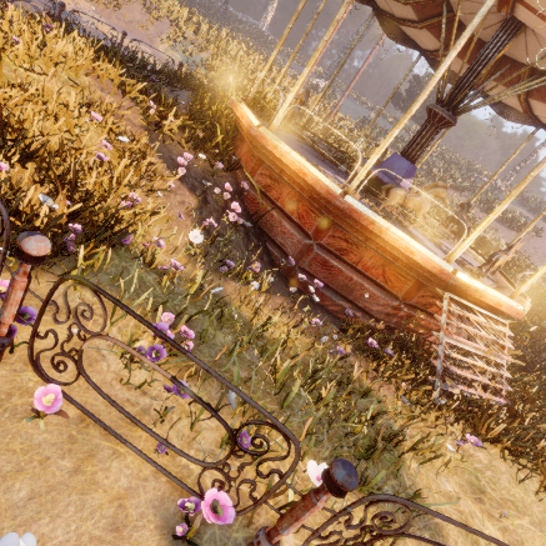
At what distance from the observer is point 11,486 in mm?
1930

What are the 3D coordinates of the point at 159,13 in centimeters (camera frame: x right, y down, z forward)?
(-627, -1414, 2187)

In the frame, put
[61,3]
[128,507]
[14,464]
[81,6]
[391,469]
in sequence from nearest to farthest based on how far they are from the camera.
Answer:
1. [14,464]
2. [128,507]
3. [391,469]
4. [61,3]
5. [81,6]

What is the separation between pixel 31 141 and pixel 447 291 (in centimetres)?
631

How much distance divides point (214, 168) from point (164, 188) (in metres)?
1.67

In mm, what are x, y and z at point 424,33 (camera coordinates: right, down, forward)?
(3601, -5770, 10097)

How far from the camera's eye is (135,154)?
6186 millimetres

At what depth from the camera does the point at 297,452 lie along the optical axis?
6.64 feet

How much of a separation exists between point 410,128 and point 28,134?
53.9 m

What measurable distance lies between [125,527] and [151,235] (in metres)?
3.70

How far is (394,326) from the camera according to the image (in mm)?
7239

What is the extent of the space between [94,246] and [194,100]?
7.30m

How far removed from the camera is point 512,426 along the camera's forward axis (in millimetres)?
6037

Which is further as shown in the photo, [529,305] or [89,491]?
[529,305]

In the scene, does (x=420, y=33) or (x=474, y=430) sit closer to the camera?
(x=474, y=430)

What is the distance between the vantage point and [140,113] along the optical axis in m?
7.30

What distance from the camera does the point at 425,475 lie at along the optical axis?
14.2ft

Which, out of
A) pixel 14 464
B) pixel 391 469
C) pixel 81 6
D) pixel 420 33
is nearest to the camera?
pixel 14 464

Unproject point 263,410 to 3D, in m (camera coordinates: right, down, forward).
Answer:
(-0.06, 0.70, 2.00)

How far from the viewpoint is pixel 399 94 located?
137 feet

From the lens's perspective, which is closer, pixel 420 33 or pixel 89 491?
pixel 89 491

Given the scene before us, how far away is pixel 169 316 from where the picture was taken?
345cm

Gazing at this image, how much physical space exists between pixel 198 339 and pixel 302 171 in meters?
3.55
